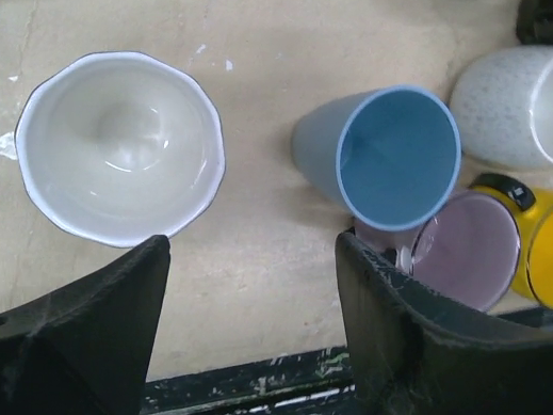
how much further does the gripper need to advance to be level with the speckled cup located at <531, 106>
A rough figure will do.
Approx. 13 cm.

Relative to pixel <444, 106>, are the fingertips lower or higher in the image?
Lower.

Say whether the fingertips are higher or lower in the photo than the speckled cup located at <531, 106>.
Lower.

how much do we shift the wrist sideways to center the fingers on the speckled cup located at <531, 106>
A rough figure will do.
Right by 18 cm.

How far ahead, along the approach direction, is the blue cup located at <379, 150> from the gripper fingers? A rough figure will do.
Approx. 13 cm.

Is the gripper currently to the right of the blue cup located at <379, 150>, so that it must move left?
No.

